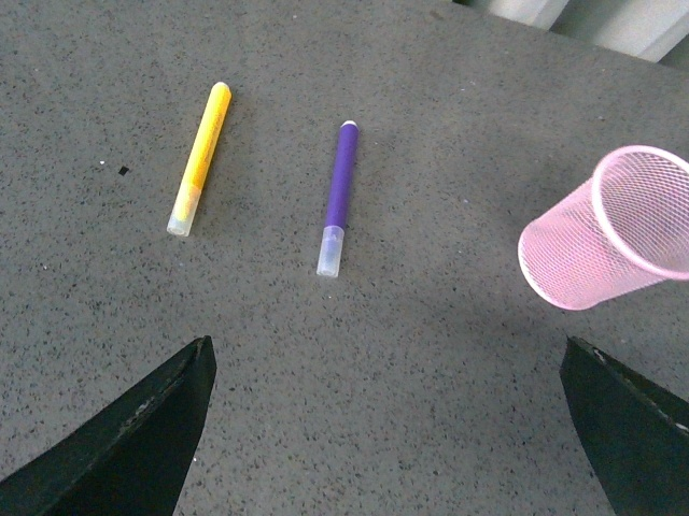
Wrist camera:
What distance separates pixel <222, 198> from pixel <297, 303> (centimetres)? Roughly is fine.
10 cm

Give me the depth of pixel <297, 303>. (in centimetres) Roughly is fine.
30 cm

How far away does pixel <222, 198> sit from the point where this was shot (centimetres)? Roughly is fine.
32 cm

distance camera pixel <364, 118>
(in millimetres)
365 mm

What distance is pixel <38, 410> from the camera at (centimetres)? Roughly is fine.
25 cm

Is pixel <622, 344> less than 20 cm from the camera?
no

